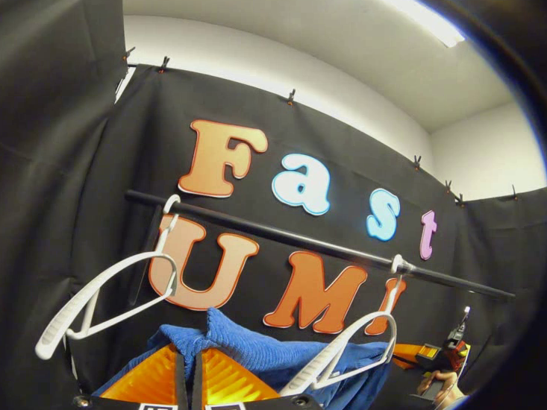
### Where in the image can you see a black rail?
(313, 244)

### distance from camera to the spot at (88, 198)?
612 millimeters

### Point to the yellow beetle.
not in the image

